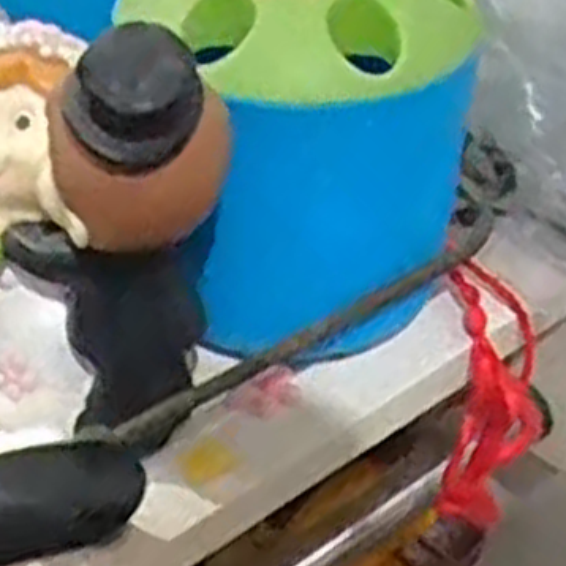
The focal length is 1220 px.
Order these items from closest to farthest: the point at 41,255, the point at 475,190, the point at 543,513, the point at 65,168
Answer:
the point at 65,168 < the point at 41,255 < the point at 475,190 < the point at 543,513

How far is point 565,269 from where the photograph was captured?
384 mm

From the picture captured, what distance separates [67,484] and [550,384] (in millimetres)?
238

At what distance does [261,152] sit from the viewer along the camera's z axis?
0.970 ft

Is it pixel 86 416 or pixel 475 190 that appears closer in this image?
pixel 86 416

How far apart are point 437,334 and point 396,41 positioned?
101mm

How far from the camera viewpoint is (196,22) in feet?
0.991

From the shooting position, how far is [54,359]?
0.309 meters

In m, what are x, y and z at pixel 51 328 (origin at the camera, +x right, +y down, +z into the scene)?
(-0.059, 0.011, 0.307)

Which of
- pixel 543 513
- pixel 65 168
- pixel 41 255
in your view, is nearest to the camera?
pixel 65 168

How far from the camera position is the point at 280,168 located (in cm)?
29.8

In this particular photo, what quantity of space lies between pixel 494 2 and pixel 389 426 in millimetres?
150

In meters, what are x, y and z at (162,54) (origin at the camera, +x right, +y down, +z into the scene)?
(-0.024, -0.046, 0.244)

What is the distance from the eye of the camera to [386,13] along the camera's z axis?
0.295 metres

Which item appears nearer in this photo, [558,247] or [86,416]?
[86,416]

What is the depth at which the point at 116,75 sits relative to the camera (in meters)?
0.241

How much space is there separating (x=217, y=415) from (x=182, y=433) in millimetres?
12

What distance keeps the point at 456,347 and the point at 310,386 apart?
0.048 metres

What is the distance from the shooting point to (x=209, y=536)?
302 millimetres

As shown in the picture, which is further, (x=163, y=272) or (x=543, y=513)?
(x=543, y=513)

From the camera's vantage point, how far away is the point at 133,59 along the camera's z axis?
0.797 ft

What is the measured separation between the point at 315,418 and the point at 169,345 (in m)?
0.053

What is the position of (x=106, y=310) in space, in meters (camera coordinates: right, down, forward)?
(-0.042, 0.007, 0.292)
